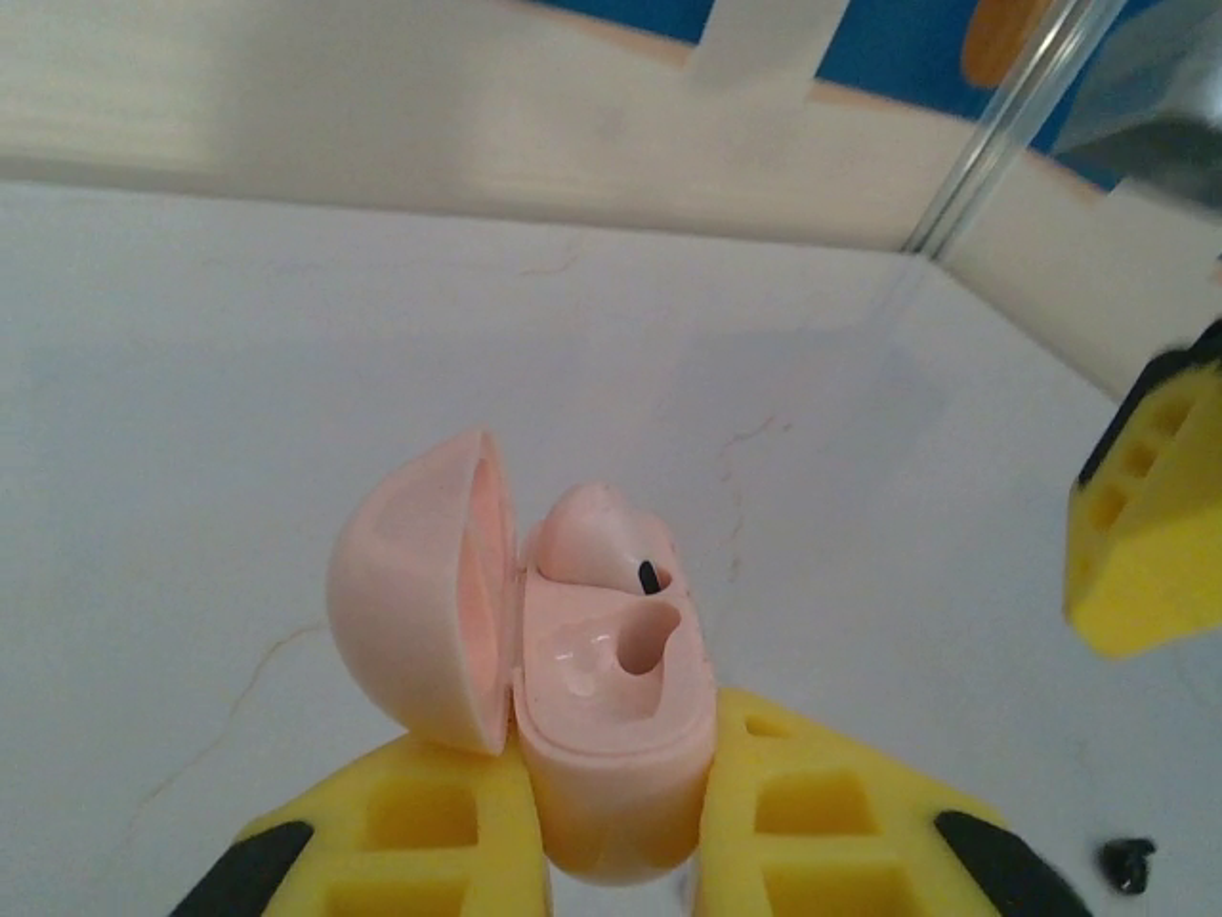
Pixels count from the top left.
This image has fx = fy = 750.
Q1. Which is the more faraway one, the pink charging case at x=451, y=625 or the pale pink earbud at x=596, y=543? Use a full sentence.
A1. Of the pink charging case at x=451, y=625 and the pale pink earbud at x=596, y=543, the one sitting further away is the pale pink earbud.

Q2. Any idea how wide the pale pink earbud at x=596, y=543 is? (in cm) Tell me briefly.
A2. Measured across, the pale pink earbud at x=596, y=543 comes to 1.6cm.

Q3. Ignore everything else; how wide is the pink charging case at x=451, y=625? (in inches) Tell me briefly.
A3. The pink charging case at x=451, y=625 is roughly 1.7in across.

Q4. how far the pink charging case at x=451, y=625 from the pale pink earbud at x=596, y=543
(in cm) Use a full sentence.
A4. The pink charging case at x=451, y=625 and the pale pink earbud at x=596, y=543 are 2.8cm apart.

